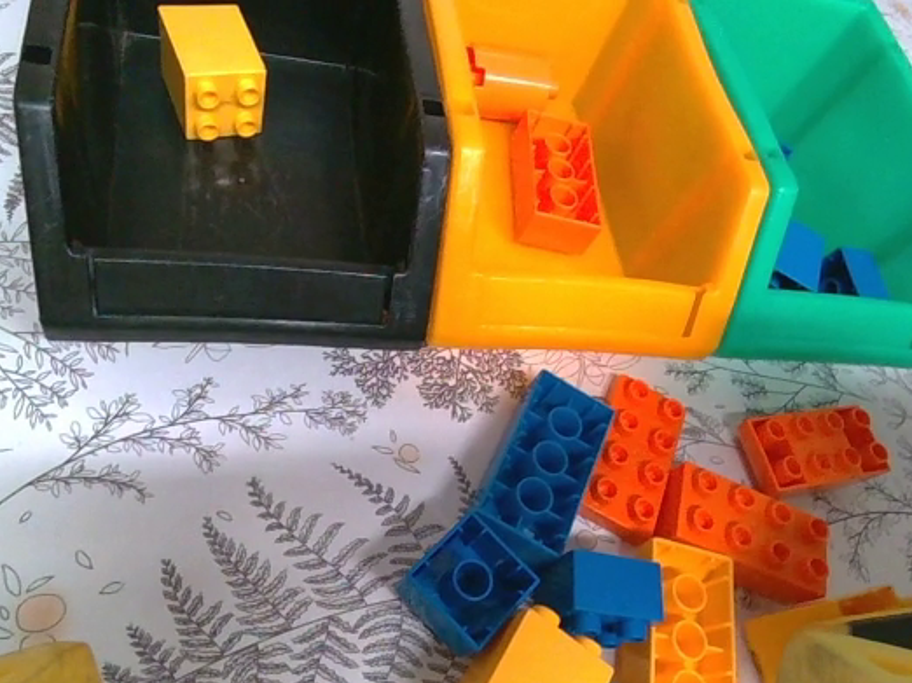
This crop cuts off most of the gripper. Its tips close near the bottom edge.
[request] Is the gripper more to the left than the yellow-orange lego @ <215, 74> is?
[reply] no
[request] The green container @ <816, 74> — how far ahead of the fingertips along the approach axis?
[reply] approximately 32.8 cm
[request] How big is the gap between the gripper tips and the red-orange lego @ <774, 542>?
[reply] approximately 19.9 cm
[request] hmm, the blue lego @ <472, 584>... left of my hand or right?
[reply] right
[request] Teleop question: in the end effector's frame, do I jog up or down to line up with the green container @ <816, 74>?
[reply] up
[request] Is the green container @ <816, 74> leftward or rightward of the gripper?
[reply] right
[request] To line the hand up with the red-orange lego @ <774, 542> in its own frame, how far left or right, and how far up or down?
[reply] right by 12.6 cm / down by 7.6 cm
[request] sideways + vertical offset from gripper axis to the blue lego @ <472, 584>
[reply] right by 1.3 cm / down by 6.9 cm
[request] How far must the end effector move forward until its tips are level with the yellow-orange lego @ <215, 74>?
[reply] approximately 22.0 cm
